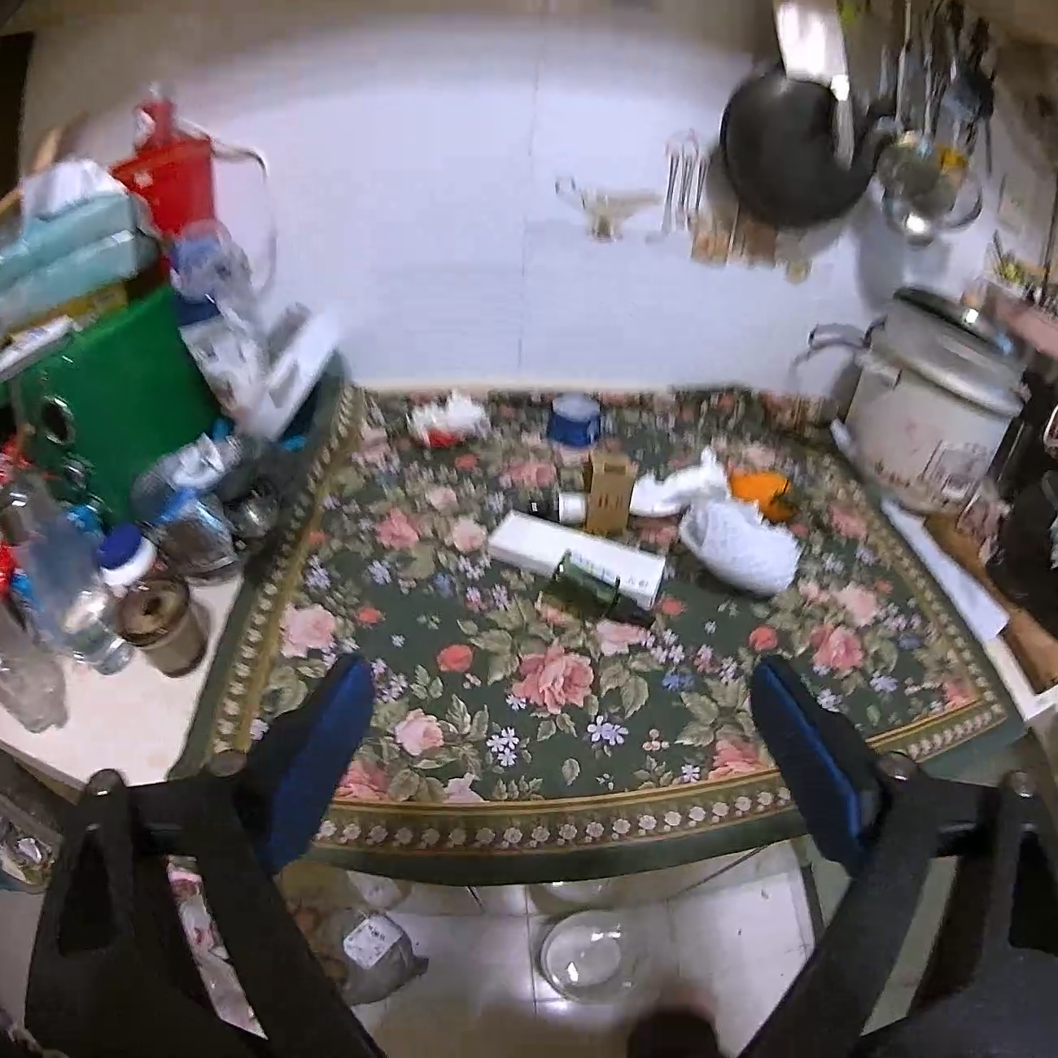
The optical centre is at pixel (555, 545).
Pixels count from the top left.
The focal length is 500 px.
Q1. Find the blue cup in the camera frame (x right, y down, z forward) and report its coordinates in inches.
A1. [0.7, -5.1, 23.9]

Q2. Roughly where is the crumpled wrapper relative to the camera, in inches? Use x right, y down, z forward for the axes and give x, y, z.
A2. [-5.2, -4.9, 22.6]

